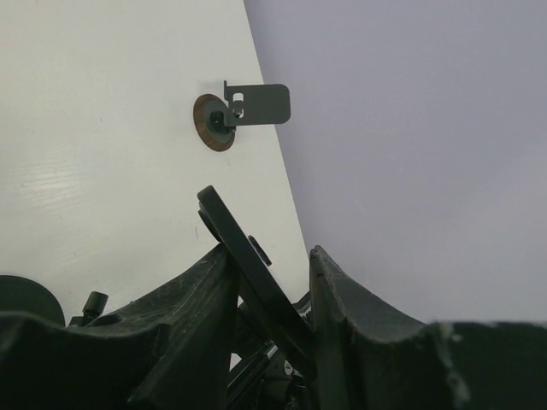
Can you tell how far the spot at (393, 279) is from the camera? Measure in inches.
Approx. 30.7 inches.
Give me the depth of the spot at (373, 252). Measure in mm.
Approx. 785 millimeters.
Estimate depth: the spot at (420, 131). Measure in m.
Approx. 0.686 meters.
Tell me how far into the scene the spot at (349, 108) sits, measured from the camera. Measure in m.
Approx. 0.738 meters.
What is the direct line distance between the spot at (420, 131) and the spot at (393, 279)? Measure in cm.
Approx. 31.2 centimeters.
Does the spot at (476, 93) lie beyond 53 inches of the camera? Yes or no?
No.
